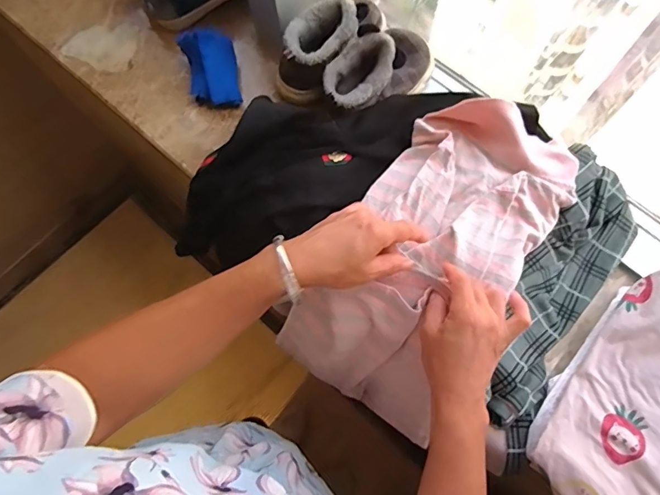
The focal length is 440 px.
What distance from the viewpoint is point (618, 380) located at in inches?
19.71

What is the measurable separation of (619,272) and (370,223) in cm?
41.0

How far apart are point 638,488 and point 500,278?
27.5 centimetres

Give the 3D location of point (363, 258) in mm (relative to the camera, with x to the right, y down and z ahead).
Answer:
(32, 11, 415)

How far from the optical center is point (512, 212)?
524 millimetres

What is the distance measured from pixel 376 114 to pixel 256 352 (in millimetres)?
1102

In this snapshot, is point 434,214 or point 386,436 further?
point 386,436

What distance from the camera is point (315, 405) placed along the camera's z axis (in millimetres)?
1542

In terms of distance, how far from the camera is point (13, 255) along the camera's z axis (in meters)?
2.267

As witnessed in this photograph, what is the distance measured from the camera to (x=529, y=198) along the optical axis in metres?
0.524

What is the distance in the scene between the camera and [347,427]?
1523mm

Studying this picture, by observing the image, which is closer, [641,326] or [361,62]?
[641,326]

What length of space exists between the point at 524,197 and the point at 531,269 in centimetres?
9.9

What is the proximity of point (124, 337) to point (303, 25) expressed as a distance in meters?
0.500

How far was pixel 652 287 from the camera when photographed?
0.516 meters

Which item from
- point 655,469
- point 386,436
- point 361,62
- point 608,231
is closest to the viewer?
point 655,469

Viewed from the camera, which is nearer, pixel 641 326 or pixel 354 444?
pixel 641 326

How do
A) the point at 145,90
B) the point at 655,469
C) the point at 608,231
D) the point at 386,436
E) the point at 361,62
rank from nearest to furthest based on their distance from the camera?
the point at 655,469
the point at 608,231
the point at 361,62
the point at 145,90
the point at 386,436

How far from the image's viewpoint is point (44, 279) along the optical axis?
2252 mm

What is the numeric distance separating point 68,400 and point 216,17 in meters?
0.701

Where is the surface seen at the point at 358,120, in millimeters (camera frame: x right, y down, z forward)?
(42, -179, 620)

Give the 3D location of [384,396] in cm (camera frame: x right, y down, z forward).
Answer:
(7.0, 18.8, 55.3)

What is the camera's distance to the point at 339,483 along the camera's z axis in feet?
4.796
